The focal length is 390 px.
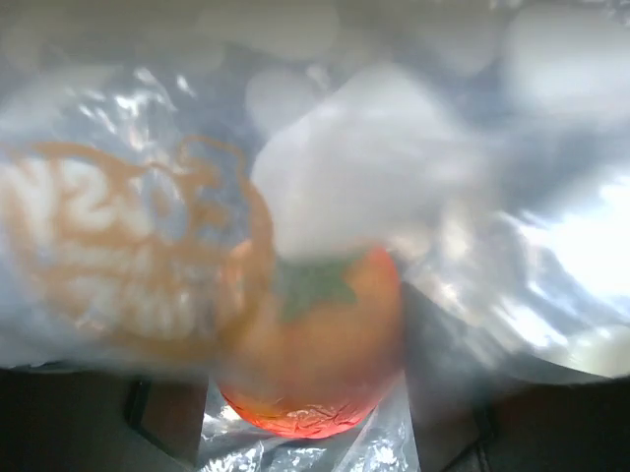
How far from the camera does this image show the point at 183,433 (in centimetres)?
6.4

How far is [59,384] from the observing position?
0.120ft

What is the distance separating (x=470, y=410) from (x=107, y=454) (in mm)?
46

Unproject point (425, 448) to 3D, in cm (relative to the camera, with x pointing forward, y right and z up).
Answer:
(6.8, 2.0, -3.8)

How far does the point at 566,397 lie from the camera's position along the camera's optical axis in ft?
0.11

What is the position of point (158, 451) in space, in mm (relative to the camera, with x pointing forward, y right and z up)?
(59, -24, -33)

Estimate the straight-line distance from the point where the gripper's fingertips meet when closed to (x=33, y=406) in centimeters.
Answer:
11.8

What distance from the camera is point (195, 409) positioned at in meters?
0.07

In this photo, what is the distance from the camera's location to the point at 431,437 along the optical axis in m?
0.06

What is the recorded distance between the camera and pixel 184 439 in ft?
0.21

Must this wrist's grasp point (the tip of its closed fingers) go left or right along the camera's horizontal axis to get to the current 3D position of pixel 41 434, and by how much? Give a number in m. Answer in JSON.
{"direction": "left", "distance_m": 0.023}

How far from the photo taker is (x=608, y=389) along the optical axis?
0.03m

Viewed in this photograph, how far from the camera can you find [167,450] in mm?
62

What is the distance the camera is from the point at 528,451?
41 mm

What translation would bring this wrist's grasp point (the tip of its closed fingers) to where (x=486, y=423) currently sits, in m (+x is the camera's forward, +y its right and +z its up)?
(-0.100, 0.024, -0.005)

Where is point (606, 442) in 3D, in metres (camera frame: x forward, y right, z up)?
(0.030, 0.023, -0.016)

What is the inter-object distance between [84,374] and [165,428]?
0.02 m
